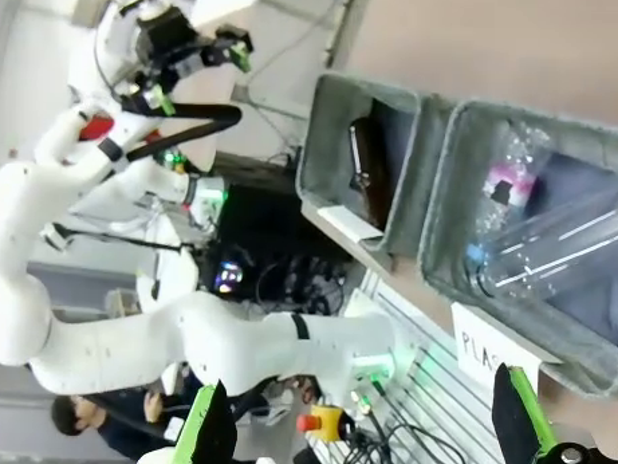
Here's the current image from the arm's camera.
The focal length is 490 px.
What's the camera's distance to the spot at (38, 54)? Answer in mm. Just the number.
4587

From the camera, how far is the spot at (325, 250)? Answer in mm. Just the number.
2539

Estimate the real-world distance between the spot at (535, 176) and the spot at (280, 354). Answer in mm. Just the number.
538

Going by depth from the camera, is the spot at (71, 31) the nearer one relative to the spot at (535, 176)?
no

